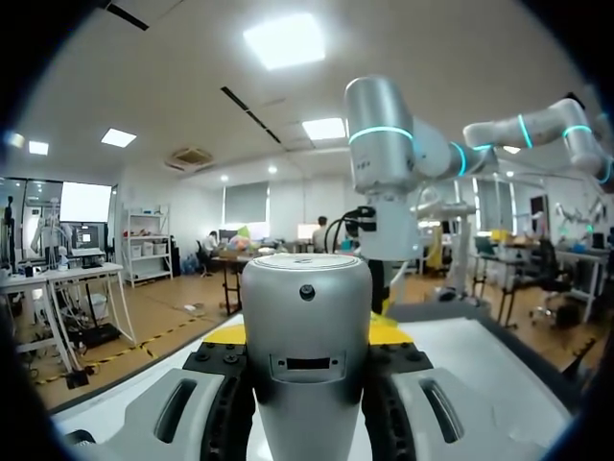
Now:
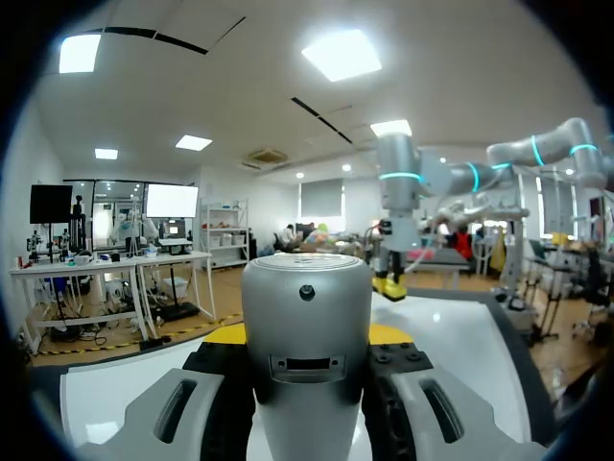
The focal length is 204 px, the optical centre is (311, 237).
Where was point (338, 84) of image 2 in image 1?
[274, 73]
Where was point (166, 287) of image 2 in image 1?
[86, 306]
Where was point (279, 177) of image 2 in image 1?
[203, 179]
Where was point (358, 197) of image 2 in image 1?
[283, 201]
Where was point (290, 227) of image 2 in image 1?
[213, 233]
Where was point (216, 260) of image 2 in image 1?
[138, 272]
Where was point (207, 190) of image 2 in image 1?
[130, 194]
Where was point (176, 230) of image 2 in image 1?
[88, 237]
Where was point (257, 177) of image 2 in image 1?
[181, 179]
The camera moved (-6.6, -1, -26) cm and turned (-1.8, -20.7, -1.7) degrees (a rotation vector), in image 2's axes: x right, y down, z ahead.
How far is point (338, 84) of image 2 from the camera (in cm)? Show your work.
Match in image 1: (274, 73)
Lens distortion: too large to triangulate
Estimated depth ≈ 183.9 cm
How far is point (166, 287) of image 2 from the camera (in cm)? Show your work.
Match in image 1: (86, 306)
Lens distortion: too large to triangulate
Estimated depth ≈ 230.1 cm
